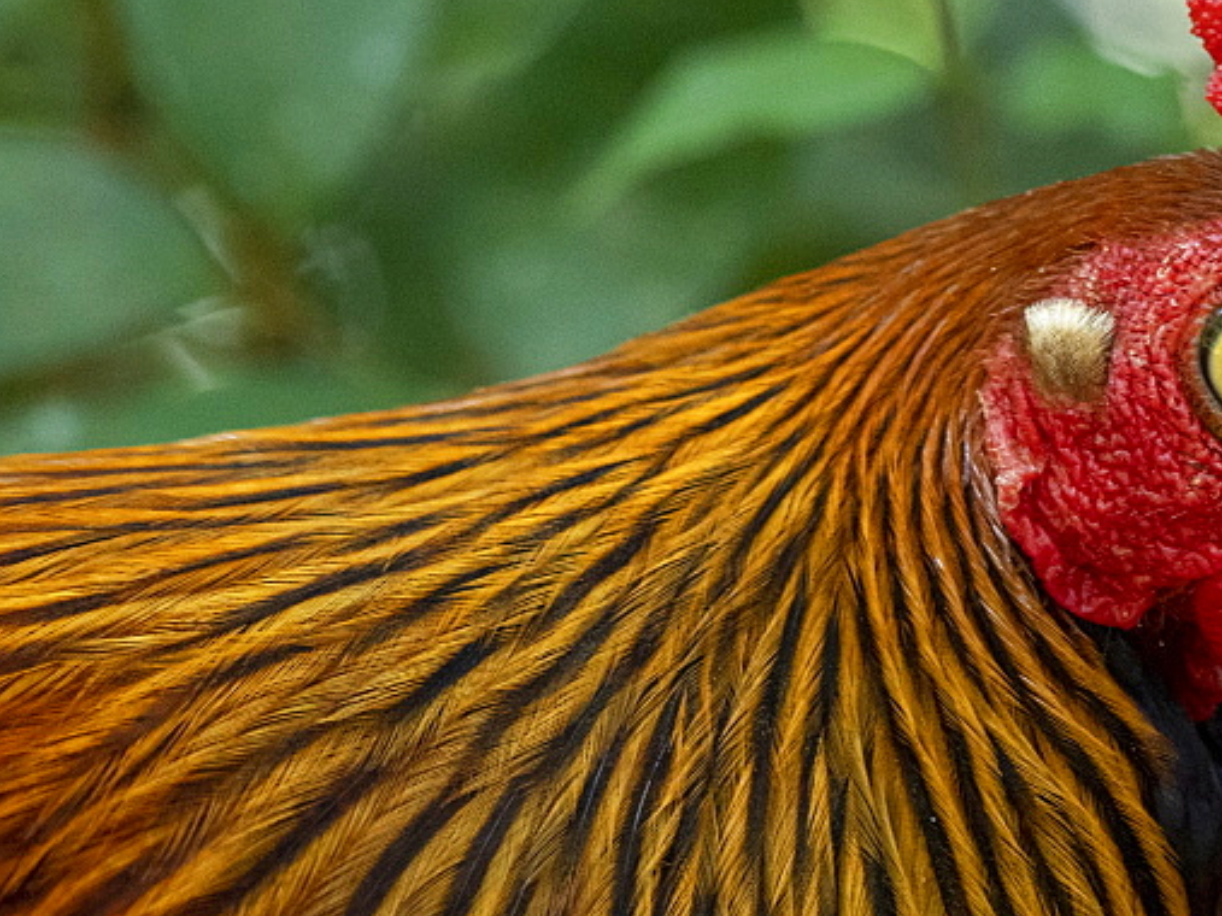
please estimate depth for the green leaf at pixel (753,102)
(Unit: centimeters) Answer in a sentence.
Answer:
The green leaf at pixel (753,102) has a depth from the camera of 28 cm.
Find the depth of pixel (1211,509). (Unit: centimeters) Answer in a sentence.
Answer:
The camera is separated from pixel (1211,509) by 23 cm.
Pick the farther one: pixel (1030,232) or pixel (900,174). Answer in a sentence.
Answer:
Between pixel (1030,232) and pixel (900,174), the one lying at greater depth is pixel (900,174).
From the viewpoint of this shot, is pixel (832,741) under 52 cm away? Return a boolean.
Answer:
True
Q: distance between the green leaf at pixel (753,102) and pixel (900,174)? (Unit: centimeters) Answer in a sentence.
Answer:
The distance of the green leaf at pixel (753,102) from pixel (900,174) is about 7 cm.
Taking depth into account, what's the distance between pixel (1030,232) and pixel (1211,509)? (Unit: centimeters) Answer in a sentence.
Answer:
Pixel (1030,232) and pixel (1211,509) are 3 cm apart.
